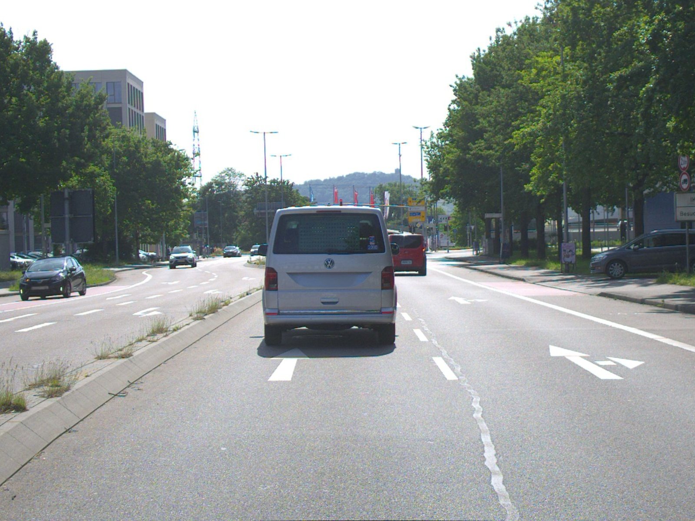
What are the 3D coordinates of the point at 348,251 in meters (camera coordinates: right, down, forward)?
(0.01, -0.12, 19.60)

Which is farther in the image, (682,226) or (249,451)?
(682,226)

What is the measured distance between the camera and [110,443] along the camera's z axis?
10747 mm

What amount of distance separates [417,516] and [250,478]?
164 cm

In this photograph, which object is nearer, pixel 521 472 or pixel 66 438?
pixel 521 472

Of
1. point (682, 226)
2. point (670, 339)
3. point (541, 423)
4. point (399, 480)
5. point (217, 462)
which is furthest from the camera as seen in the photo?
point (682, 226)

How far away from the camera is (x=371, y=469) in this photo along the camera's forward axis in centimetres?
953

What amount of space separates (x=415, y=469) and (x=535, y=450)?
1108 millimetres

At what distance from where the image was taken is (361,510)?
8.22 metres

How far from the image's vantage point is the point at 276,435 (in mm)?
11243

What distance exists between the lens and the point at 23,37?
251 ft

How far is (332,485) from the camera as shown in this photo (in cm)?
894

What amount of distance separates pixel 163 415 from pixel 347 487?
12.7ft

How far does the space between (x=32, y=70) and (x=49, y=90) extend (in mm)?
2983

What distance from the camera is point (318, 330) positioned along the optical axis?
19731mm

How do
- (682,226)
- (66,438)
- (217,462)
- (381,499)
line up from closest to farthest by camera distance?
(381,499), (217,462), (66,438), (682,226)

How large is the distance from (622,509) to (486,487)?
0.97 m

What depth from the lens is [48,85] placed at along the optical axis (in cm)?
7795

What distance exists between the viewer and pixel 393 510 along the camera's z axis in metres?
8.24

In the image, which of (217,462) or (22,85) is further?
(22,85)

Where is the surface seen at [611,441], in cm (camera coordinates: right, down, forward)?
(197, 133, 1104)

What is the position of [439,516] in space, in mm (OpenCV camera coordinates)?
(493, 1366, 7986)

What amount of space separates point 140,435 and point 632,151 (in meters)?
50.1
